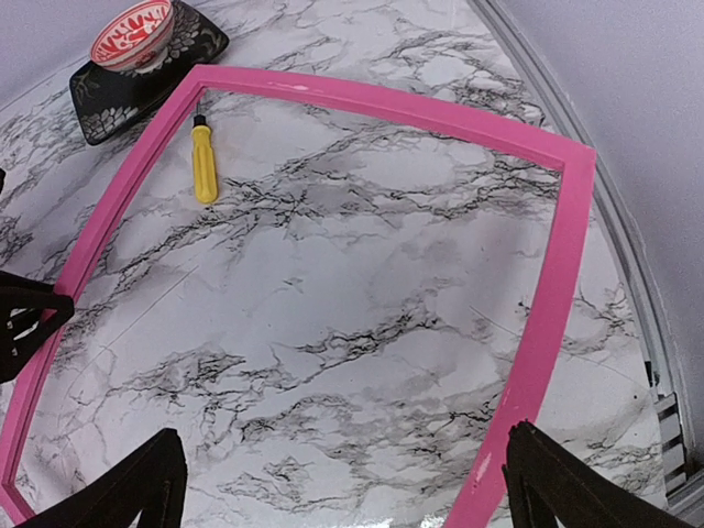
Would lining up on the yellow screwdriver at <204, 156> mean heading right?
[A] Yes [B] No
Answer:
[B]
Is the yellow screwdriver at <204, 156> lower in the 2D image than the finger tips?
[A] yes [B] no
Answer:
[B]
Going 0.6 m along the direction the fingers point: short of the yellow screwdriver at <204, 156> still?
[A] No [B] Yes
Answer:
[A]
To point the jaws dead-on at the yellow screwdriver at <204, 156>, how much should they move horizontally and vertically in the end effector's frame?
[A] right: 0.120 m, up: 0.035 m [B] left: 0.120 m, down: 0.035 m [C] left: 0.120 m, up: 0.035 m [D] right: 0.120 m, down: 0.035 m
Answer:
[C]
